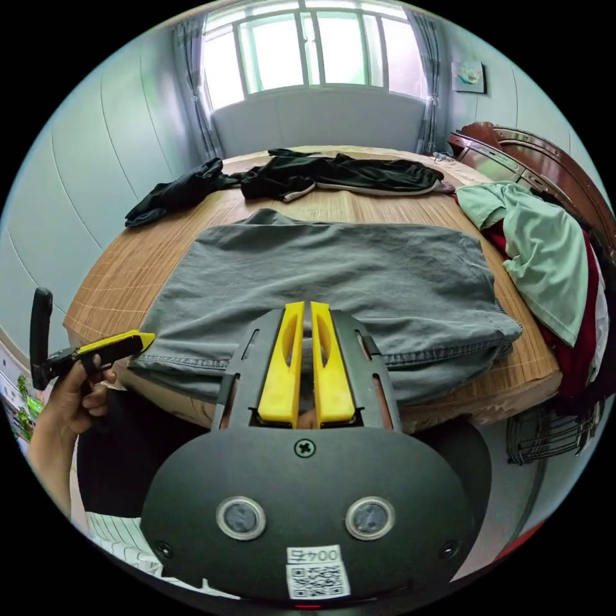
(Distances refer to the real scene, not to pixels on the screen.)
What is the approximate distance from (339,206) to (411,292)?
1.033 ft

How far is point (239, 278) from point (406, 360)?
10.17 inches

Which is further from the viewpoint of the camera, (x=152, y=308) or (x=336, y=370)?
(x=152, y=308)

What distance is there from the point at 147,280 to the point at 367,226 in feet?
1.613

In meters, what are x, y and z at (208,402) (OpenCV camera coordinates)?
(-0.120, 0.110, 0.182)

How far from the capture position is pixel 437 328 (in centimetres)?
16.4

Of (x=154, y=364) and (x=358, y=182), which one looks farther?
(x=358, y=182)

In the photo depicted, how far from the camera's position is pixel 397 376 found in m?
0.154

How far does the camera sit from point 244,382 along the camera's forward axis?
0.069 meters

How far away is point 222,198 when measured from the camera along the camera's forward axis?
1.741 ft

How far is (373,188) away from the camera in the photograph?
43.8 cm

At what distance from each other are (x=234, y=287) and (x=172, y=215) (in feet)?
2.034

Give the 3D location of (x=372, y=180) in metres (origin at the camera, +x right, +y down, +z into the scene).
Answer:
(0.199, -0.401, 0.438)

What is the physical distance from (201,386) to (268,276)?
0.176 m

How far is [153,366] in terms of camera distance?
18.1 centimetres

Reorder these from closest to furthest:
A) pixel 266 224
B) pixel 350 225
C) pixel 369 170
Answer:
pixel 350 225
pixel 266 224
pixel 369 170

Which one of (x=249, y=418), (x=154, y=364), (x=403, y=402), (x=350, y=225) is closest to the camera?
(x=249, y=418)

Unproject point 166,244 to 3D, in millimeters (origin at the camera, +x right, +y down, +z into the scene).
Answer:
(-414, -200, 407)

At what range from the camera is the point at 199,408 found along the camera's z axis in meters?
0.196

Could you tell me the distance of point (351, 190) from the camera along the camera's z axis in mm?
453

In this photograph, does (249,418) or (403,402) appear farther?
(403,402)

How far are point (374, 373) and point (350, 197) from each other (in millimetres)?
502

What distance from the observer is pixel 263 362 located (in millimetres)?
78
